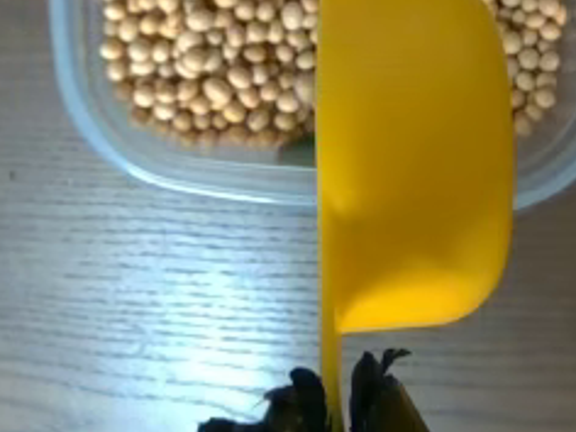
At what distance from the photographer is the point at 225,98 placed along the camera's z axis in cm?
23.7

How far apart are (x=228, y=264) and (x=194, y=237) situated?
0.018 m

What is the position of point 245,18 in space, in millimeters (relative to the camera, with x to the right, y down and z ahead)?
(-12, -58, 231)

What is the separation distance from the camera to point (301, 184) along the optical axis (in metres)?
0.238

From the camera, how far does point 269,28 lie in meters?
0.235

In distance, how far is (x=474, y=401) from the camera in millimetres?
338

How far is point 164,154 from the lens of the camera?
237 mm

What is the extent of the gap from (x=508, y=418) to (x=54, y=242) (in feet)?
0.668

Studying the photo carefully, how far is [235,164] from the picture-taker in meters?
0.239

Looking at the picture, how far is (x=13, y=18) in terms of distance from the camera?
11.61 inches

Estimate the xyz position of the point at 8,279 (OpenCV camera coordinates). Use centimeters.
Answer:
(-11.7, 2.6, 34.0)

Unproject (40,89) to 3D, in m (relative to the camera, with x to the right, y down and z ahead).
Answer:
(-0.095, -0.049, 0.305)

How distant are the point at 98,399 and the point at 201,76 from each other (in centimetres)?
18.1

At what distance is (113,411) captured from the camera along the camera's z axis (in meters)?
0.359

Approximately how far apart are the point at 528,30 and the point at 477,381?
0.519 feet

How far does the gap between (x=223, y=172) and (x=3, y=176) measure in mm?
127

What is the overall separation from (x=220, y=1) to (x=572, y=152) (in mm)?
109

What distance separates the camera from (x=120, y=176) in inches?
12.44
